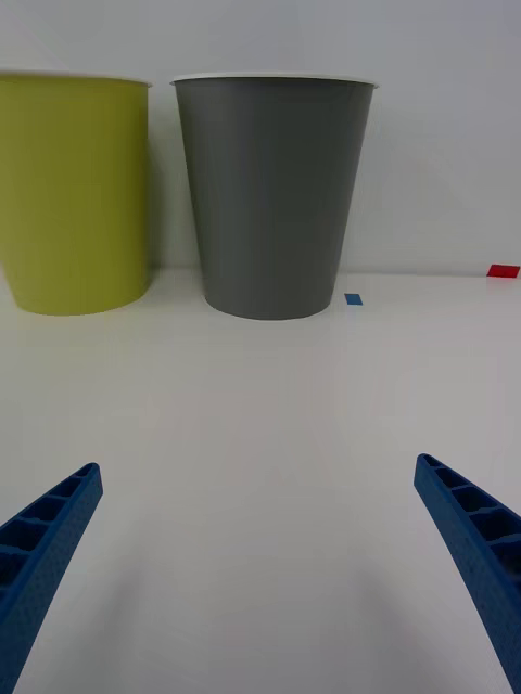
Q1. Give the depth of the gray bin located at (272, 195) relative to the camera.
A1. The gray bin located at (272, 195) sits about 0.399 metres away.

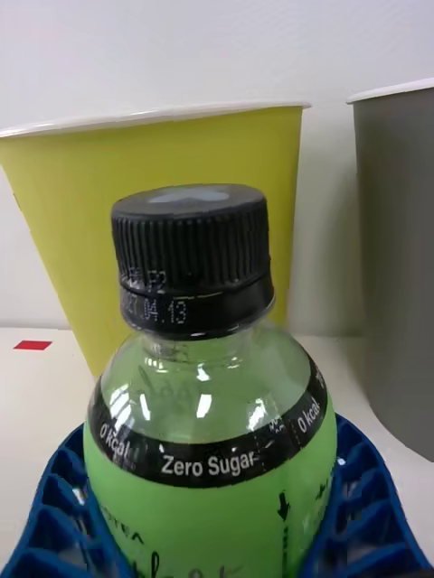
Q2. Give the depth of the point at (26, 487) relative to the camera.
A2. The point at (26, 487) sits about 0.252 metres away.

